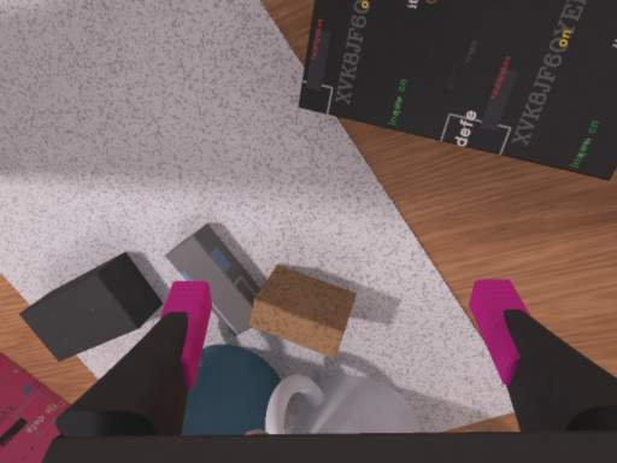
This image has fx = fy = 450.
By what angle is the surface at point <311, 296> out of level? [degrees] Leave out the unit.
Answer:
90
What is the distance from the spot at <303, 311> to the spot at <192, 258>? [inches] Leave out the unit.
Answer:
2.9
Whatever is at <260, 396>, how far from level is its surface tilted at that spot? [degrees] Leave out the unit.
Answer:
85
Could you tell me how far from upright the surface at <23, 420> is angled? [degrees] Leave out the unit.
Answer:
0
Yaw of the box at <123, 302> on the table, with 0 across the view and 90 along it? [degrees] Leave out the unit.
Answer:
31
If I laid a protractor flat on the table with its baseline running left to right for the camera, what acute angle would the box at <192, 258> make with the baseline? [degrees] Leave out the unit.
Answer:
52
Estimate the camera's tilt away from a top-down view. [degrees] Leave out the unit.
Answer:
29
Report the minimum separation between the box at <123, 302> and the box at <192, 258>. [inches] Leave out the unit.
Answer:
1.6
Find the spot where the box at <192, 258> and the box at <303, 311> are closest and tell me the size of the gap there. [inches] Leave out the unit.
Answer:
0.2
